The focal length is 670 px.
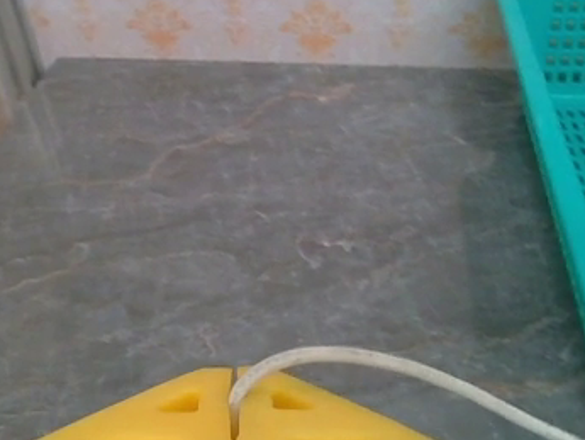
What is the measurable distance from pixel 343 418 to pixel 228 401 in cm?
1.4

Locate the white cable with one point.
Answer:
(494,403)

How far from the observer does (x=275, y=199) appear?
0.468 meters

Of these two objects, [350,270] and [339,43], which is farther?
[339,43]

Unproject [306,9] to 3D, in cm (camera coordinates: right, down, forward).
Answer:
(1.1, -17.9, 55.7)

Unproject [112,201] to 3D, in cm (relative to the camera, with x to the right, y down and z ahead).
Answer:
(-13.0, -1.3, 47.3)

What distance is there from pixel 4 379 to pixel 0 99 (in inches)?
13.34

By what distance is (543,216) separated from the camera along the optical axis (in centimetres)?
44.8

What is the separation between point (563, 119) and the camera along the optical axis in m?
0.512

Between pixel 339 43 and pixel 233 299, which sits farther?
pixel 339 43

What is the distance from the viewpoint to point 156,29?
0.589 metres

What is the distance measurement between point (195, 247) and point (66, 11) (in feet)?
0.966

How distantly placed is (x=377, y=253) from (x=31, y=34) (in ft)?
1.306

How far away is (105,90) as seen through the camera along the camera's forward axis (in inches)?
22.61

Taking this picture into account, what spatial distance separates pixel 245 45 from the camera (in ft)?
1.932

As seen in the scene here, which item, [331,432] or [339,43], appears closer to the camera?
[331,432]

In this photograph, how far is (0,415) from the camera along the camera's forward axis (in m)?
0.355

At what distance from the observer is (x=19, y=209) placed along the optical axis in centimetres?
47.0
